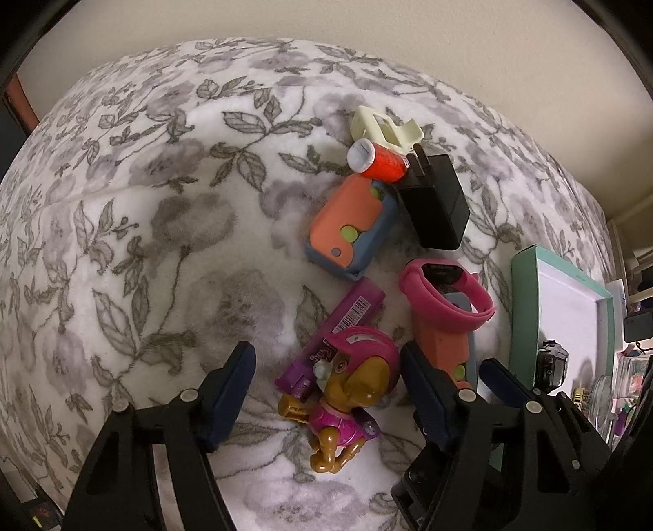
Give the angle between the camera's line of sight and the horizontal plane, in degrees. Approximately 70°.
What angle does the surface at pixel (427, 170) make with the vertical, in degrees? Approximately 51°.
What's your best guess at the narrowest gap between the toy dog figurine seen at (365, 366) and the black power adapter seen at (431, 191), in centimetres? Approximately 7 centimeters.
